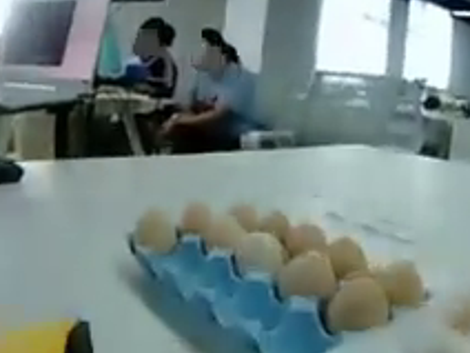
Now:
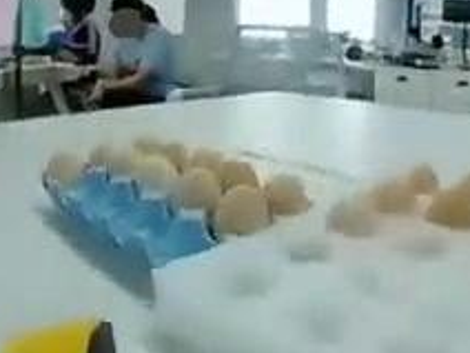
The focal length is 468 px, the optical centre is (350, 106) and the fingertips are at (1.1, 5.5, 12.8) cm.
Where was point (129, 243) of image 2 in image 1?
[236, 331]
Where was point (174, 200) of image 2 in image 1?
[280, 284]
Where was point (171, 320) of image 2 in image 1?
out of view
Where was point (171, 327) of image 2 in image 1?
out of view
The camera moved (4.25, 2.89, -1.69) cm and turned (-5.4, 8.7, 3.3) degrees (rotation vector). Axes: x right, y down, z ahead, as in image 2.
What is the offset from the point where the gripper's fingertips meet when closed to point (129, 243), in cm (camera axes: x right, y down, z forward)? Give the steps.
In image 1: (236, 331)
Lens distortion: too large to triangulate
Depth by eye ≈ 27.6 cm
Right of the camera ≈ -14.6 cm
Down from the camera ≈ 9.0 cm
From the fingertips = (right, down, depth) - fingertips = (-14.6, 9.0, 27.6) - (1.1, 5.5, 12.8) = (-15.7, 3.5, 14.8) cm
Would closing now pinch that exact spot? no
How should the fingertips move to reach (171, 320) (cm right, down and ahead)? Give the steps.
In image 1: out of view, so can't triangulate
Depth by eye ≈ 21.7 cm
Right of the camera ≈ -9.5 cm
Down from the camera ≈ 11.3 cm
From the fingertips = (right, down, depth) - fingertips = (-9.5, 11.3, 21.7) - (1.1, 5.5, 12.8) = (-10.6, 5.8, 8.9) cm
Would closing now pinch that exact spot? no
